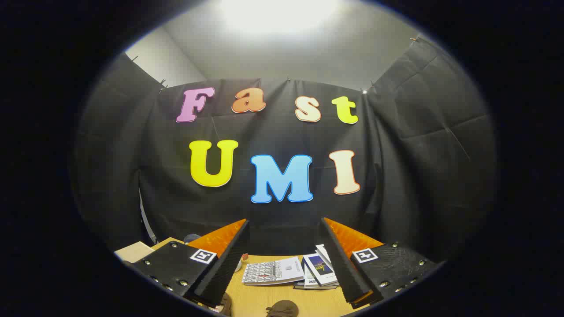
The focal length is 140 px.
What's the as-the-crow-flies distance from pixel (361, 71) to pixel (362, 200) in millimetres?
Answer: 2094mm
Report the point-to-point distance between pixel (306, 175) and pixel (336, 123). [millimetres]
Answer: 523mm
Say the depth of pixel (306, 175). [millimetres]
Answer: 860mm
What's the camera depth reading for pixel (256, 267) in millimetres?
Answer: 463mm
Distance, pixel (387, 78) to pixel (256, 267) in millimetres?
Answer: 1705mm
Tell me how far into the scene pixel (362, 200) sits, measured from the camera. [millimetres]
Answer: 863mm
